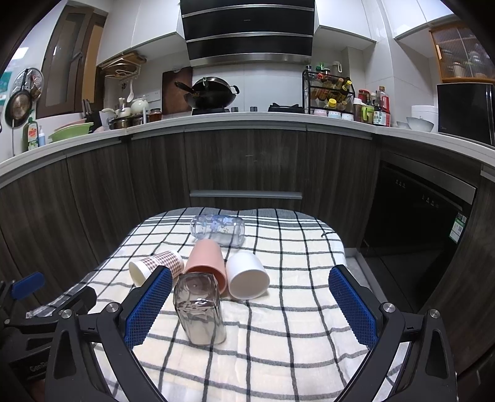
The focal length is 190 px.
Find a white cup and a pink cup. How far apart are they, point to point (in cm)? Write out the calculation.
White cup: pixel (248, 280), depth ≈ 28.5 cm
Pink cup: pixel (205, 258), depth ≈ 29.4 cm
Gap across the image ≈ 7.6 cm
Depth gap = 29.4 - 28.5 = 0.9 cm
Distance = √(gap across the image² + depth gap²) = √(7.6² + 0.9²) = 7.7 cm
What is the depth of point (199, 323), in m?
0.191
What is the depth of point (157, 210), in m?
1.040
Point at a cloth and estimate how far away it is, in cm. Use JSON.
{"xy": [291, 345], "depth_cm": 21.5}
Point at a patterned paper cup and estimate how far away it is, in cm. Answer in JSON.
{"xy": [139, 270], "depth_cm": 26.2}
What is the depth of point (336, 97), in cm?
102.7
